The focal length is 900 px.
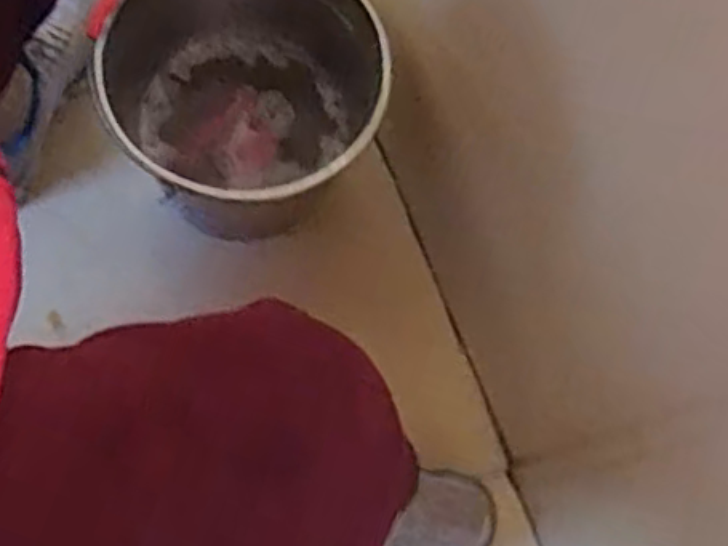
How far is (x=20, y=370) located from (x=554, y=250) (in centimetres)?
51.4

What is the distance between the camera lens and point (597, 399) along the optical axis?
33.58 inches

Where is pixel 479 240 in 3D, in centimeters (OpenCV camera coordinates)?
(10.4, -3.0, 86.0)

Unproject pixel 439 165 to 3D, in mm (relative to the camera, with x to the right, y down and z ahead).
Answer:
(68, -101, 860)

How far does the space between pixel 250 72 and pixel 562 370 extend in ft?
1.34

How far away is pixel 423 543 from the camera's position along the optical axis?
2.454 ft

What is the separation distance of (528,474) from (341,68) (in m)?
0.42

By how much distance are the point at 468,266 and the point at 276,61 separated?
0.27 meters

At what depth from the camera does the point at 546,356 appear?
0.85m

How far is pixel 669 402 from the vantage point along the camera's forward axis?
82.2cm

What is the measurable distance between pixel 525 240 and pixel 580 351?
114 millimetres

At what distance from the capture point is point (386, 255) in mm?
908

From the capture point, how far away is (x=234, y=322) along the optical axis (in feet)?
1.39

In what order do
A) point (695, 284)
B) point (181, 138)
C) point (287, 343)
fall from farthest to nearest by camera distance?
point (181, 138), point (695, 284), point (287, 343)

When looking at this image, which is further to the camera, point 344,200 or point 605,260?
point 344,200

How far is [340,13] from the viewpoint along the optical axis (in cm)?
80.8

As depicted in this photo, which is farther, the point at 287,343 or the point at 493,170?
the point at 493,170

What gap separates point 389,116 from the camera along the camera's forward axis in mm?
879

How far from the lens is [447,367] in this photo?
893 mm

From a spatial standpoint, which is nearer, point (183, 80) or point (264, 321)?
point (264, 321)

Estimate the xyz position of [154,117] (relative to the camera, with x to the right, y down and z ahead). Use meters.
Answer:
(-0.202, -0.150, 0.845)

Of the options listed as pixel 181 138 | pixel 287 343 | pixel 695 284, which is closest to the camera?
pixel 287 343

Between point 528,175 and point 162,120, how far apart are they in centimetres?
34.2
